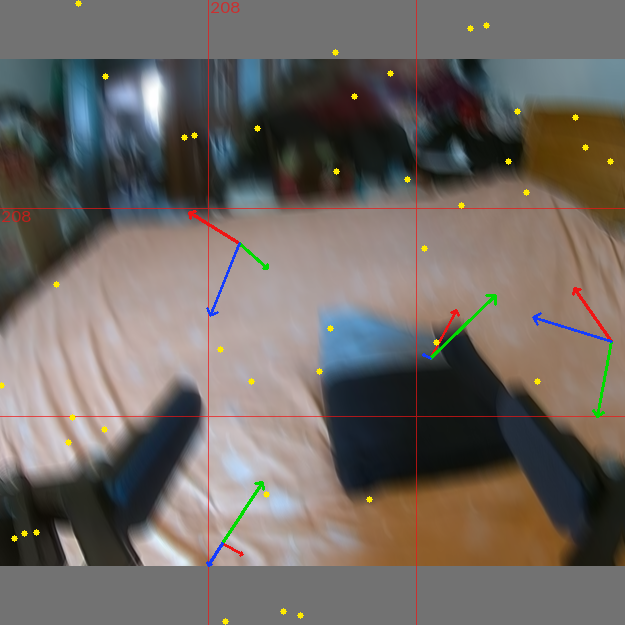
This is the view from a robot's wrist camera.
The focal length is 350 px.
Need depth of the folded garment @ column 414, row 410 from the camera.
~44.3 cm

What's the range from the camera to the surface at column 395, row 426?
~42.2 cm

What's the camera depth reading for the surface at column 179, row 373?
~56.1 cm

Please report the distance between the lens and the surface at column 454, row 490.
~34.6 cm

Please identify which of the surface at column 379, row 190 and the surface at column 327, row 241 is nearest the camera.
the surface at column 327, row 241

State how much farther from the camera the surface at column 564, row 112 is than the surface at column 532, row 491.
~70.8 cm

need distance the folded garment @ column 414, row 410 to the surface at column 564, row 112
~145.2 cm

